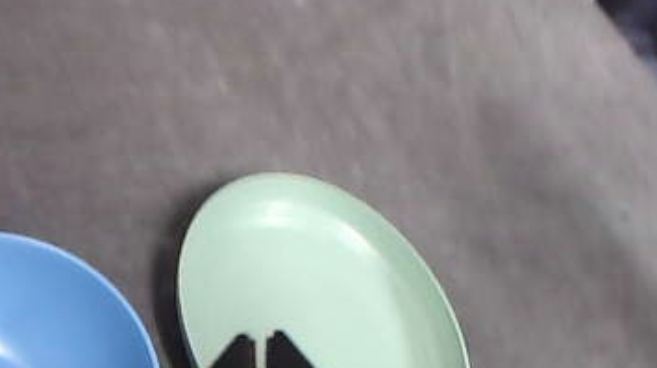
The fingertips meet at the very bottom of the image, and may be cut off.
fingertips to the green plate @ (287, 256) under 94 cm? Yes or no? Yes
